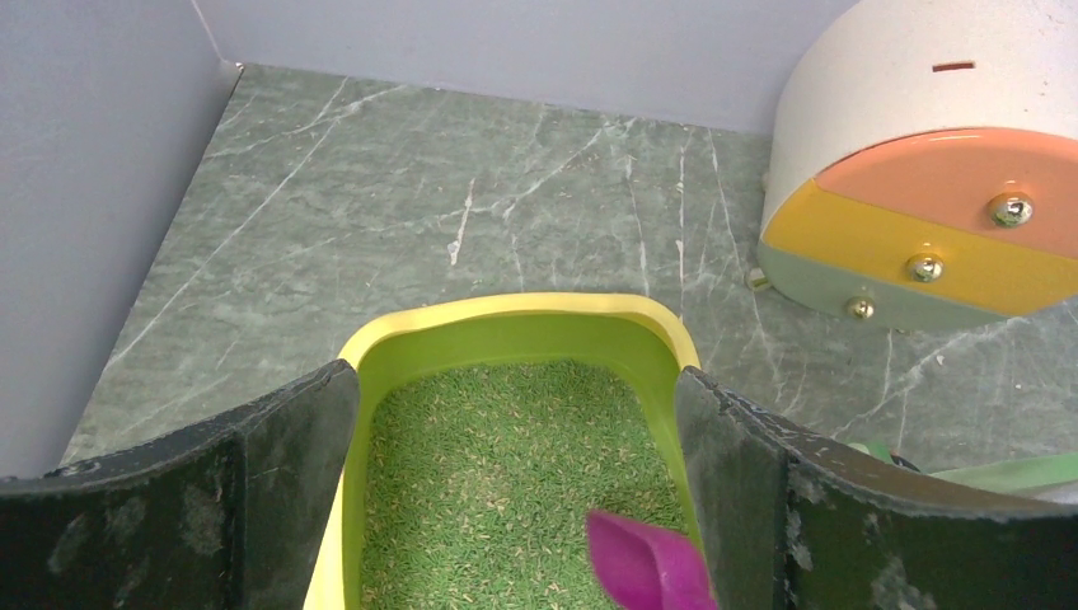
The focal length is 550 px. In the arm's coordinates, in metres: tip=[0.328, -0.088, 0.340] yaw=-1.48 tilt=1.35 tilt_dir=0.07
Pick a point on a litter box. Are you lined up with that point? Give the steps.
Litter box: pixel (615, 331)
Where the gripper would land if lowered straight down: (493, 508)
Error right in the image ~ 0.084 m
Error up in the image ~ 0.117 m
Image right, in the arm's axes = (cos(yaw), sin(yaw)) = (cos(-1.48), sin(-1.48)) = (0.091, -0.996)
Image up, in the arm's axes = (-sin(yaw), cos(yaw)) = (0.996, 0.091)
Move = error right * image right + error up * image up = 0.084 * (0.091, -0.996) + 0.117 * (0.996, 0.091) = (0.124, -0.073) m
Goal = tip + move = (0.328, -0.088) + (0.124, -0.073) = (0.452, -0.161) m
Distance to move = sqrt(0.124**2 + (-0.073)**2) = 0.144 m
Lined up (within 0.02 m)? 0.144 >= 0.02, so no
